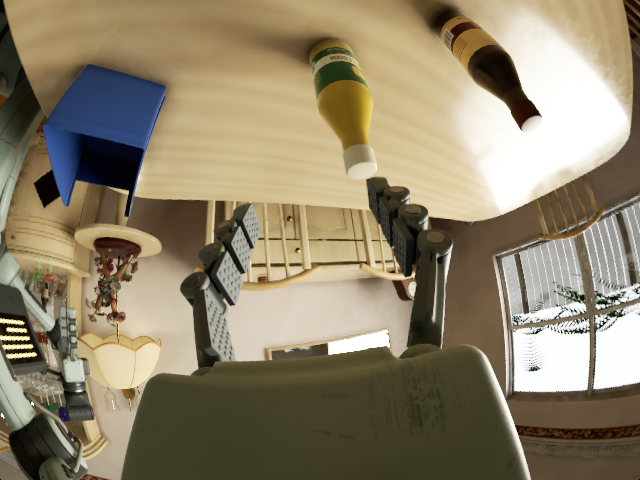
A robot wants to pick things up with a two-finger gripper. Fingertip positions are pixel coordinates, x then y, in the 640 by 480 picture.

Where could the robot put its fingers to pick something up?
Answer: [[502, 115], [522, 82]]

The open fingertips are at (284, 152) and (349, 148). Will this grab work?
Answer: No

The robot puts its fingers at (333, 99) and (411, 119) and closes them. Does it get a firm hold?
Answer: No

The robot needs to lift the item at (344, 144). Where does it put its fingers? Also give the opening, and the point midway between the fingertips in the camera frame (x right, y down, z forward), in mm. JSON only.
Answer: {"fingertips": [[322, 142], [386, 140]], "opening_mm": 61, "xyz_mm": [33, -91, 206]}

